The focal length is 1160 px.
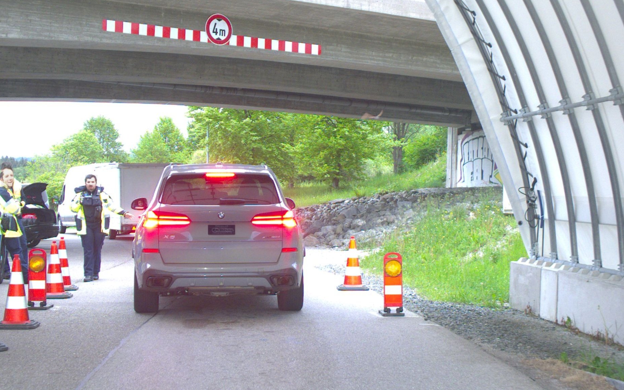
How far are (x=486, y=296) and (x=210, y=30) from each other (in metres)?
13.4

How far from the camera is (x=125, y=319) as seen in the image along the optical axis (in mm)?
12902

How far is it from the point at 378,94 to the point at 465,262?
17715 mm

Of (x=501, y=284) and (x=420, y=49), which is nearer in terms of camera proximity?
(x=501, y=284)

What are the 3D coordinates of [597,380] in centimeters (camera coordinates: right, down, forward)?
(224, 145, 912)

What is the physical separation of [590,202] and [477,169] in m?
33.0

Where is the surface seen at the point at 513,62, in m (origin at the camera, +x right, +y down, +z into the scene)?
(2.47, -1.61, 14.21)

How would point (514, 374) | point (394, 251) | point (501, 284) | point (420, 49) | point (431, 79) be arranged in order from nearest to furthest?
point (514, 374)
point (501, 284)
point (394, 251)
point (420, 49)
point (431, 79)

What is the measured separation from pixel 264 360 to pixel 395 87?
1089 inches

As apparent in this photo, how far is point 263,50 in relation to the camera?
92.5ft

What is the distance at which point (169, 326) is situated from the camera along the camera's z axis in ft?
40.5

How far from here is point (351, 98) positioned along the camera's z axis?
137ft

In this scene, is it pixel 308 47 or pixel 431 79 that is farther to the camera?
pixel 431 79

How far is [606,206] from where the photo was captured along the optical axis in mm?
12522

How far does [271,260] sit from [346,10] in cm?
1600

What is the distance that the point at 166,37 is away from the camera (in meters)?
26.8

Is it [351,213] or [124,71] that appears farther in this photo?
[351,213]

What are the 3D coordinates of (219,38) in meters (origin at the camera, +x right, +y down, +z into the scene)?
(-2.20, -3.69, 27.55)

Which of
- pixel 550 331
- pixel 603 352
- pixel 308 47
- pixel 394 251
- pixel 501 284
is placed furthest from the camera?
pixel 308 47

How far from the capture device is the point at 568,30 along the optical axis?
12134 millimetres

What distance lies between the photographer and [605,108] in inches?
463

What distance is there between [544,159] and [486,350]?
4.16m

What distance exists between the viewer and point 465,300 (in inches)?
601
